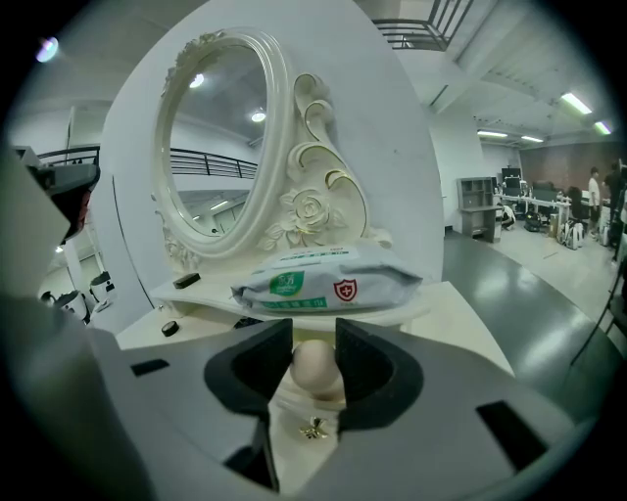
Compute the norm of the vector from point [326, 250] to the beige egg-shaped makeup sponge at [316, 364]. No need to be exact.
5 inches
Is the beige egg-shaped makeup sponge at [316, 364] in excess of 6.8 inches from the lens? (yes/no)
no
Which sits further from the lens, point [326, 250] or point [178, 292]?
point [178, 292]
